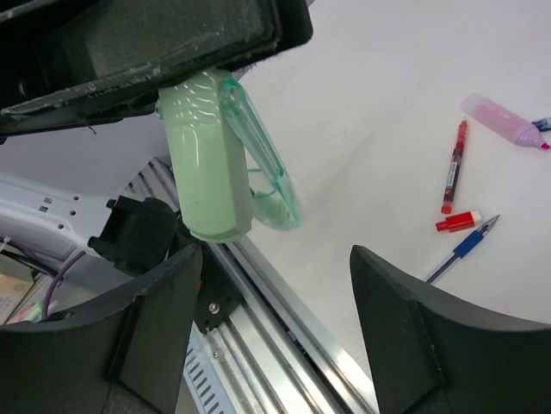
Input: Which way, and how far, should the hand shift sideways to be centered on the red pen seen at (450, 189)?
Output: To be in line with the red pen seen at (450, 189), the fingertips should slide 180 mm to the right.
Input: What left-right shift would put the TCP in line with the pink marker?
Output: The side-to-side move that centers the gripper on the pink marker is 244 mm to the right.
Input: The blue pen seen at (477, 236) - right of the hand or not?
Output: Yes
